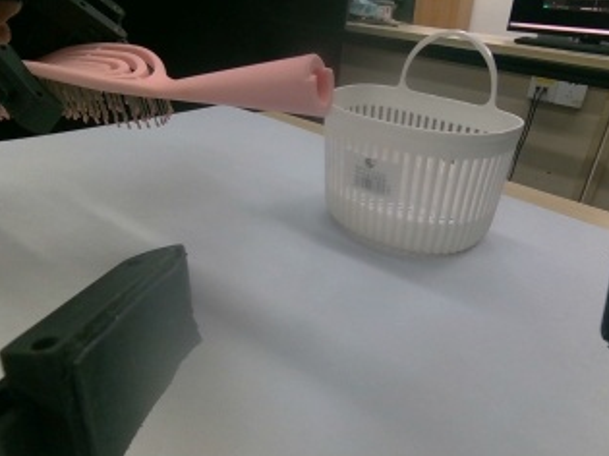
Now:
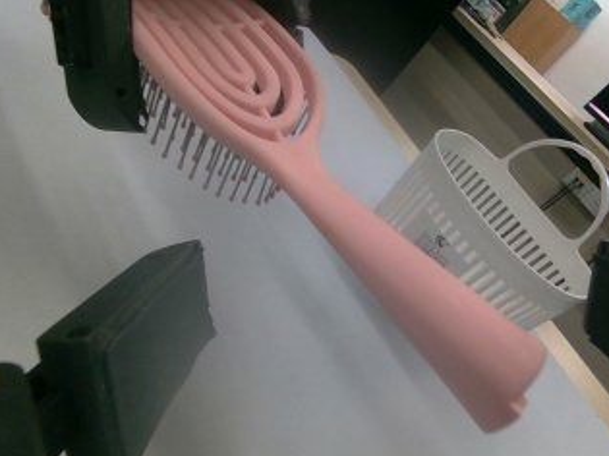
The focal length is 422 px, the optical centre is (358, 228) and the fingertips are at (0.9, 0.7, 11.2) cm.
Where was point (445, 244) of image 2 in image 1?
[374, 162]
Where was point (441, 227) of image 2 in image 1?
[363, 151]
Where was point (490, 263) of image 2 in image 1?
[413, 151]
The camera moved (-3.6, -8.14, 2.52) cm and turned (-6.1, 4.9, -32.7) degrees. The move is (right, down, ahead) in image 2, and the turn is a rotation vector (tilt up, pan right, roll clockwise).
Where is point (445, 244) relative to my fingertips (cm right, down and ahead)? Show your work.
Match in image 1: (374, 162)
Lens distortion: small
Corrected for the turn = (374, 162) rotated by (6.1, -4.9, 32.7) degrees = (386, 127)
Disparity in y = 127 - 244 = -117 px
Pixels from centre = 127 - 228 = -101 px
Depth = (focal length × move down - pixels from centre × move ahead) / disparity = (422 × (-8.14) - (-101) × 2.52) / (-117) = (-3435.08 - (-254.52)) / (-117) = -3180.56 / (-117) = 27.2 cm
Right of the camera = (x - centre x) × depth / focal length = (445 - 358) × 27.2 / 422 = 5.6 cm
Down from the camera = (y - centre y) × depth / focal length = (244 - 228) × 27.2 / 422 = 1.0 cm
Offset = (right, down, depth) - fingertips = (5.6, 1.0, 27.2) - (0.9, 0.7, 11.2) = (4.7, 0.3, 16.0) cm
Is that point where the fingertips would close? no
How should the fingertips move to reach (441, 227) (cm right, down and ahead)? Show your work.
Match in image 1: (363, 151)
Lens distortion: small
Corrected for the turn = (363, 151) rotated by (6.1, -4.9, 32.7) degrees = (383, 111)
Disparity in y = 111 - 227 = -116 px
Pixels from centre = 111 - 228 = -117 px
Depth = (focal length × move down - pixels from centre × move ahead) / disparity = (422 × (-8.14) - (-117) × 2.52) / (-116) = (-3435.08 - (-294.84)) / (-116) = -3140.24 / (-116) = 27.1 cm
Right of the camera = (x - centre x) × depth / focal length = (441 - 358) × 27.1 / 422 = 5.3 cm
Down from the camera = (y - centre y) × depth / focal length = (227 - 228) × 27.1 / 422 = -0.1 cm
Offset = (right, down, depth) - fingertips = (5.3, -0.1, 27.1) - (0.9, 0.7, 11.2) = (4.4, -0.8, 15.9) cm
Is that point where the fingertips would close? no
